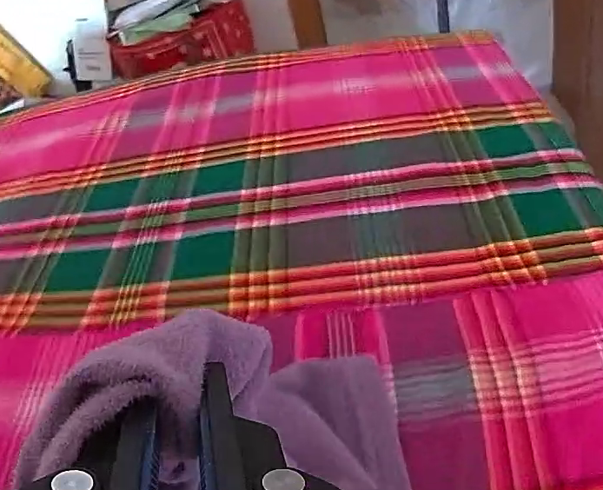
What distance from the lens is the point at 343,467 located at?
0.174 m

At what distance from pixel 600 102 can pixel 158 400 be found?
1.293m

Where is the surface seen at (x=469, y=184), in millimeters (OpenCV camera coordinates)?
(101, -35, 309)

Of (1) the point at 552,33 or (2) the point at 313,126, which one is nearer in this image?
(2) the point at 313,126

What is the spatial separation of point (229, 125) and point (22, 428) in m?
0.272

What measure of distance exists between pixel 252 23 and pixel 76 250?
3.645ft

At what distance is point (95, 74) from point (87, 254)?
1.047 m

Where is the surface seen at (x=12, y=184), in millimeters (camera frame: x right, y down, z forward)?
(-241, -52, 402)

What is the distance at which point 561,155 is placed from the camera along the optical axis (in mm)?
314

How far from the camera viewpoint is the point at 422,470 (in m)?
0.188

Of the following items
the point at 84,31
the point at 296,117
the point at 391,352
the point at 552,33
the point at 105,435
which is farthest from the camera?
the point at 552,33

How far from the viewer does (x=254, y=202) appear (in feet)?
1.074

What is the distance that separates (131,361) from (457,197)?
0.240 metres

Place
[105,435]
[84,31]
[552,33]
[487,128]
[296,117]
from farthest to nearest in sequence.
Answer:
[552,33], [84,31], [296,117], [487,128], [105,435]

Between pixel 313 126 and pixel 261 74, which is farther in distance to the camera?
pixel 261 74

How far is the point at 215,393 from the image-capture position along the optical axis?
0.105 meters

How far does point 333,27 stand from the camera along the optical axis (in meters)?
1.546

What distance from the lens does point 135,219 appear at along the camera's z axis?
0.334m

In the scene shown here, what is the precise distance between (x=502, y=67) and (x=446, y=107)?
87 mm

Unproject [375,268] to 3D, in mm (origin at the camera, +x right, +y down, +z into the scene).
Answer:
(38, 12, 271)

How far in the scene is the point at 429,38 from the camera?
47.7 cm

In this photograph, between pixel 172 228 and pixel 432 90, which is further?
pixel 432 90

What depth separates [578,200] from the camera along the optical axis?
28.2 centimetres
